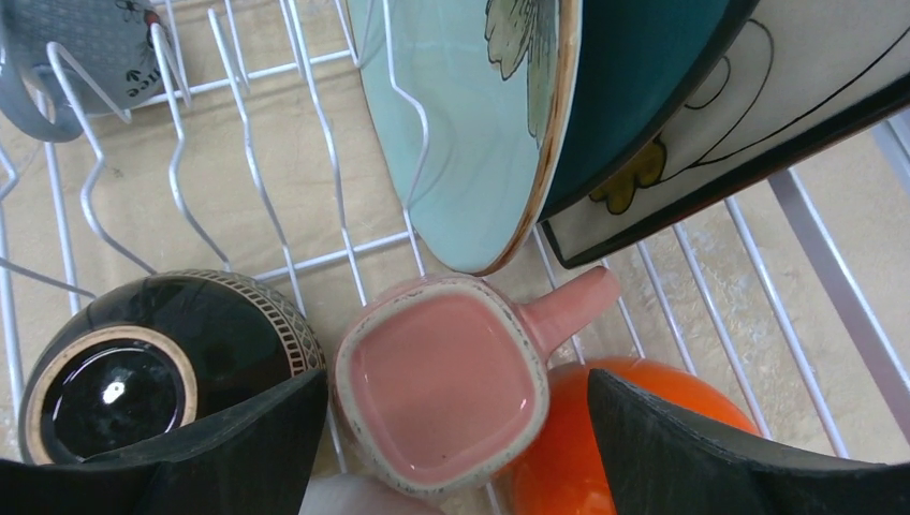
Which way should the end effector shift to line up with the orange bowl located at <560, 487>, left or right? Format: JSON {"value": "right"}
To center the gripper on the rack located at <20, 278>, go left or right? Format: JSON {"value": "left"}
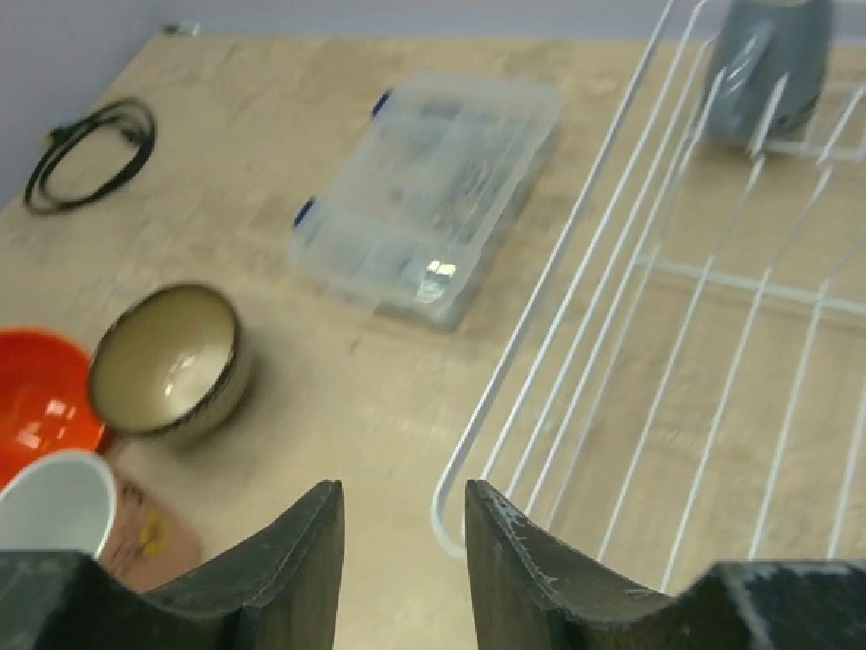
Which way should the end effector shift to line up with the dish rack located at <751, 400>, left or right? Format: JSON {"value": "right"}
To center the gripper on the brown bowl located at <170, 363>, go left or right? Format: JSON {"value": "left"}
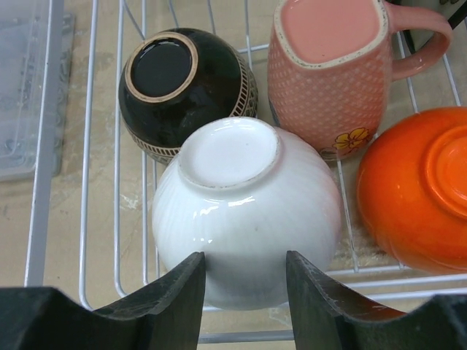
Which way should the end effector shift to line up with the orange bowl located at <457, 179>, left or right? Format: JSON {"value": "right"}
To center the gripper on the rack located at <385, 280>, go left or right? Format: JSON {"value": "right"}
